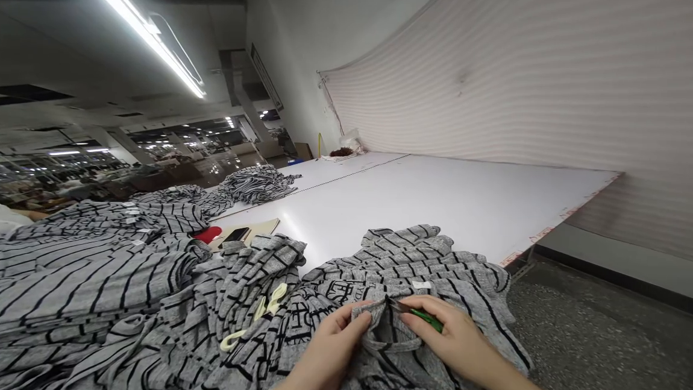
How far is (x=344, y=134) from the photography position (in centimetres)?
243.7

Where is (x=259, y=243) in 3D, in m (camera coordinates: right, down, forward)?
(-0.189, 0.144, 0.417)

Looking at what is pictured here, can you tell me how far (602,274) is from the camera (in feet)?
3.58

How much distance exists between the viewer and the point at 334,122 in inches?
96.55

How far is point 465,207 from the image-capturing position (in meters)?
1.26

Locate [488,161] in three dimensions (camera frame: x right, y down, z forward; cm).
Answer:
(87.7, -27.2, 112.6)

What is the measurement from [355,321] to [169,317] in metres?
0.31

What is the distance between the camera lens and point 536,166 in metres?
1.01

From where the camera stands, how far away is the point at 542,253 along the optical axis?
4.275 feet

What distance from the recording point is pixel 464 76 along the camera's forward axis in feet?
3.33

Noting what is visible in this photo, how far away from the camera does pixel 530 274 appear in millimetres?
1171

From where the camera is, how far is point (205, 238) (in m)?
1.05

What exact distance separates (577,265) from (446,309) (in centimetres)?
181.3

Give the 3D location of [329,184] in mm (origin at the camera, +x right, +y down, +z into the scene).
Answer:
(-134, -104, 1525)

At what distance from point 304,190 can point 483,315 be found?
1367 millimetres
